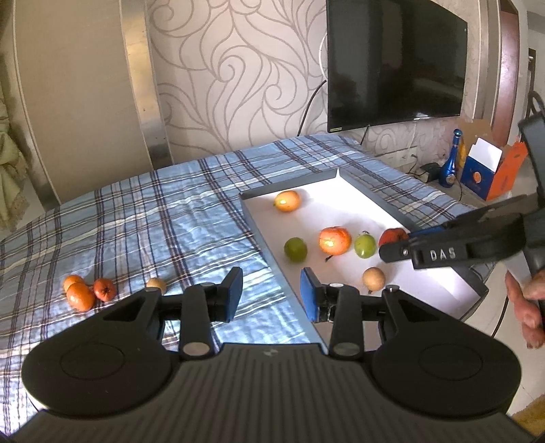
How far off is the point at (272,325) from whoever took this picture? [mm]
about 233 mm
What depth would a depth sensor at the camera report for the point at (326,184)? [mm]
about 411 mm
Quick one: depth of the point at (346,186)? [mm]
about 397 mm
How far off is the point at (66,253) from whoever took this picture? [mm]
about 334 mm
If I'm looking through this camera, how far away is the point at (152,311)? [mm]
about 75 mm
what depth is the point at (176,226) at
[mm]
about 380 mm
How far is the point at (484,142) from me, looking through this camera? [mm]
about 937 mm
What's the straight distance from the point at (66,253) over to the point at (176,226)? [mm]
about 220 mm
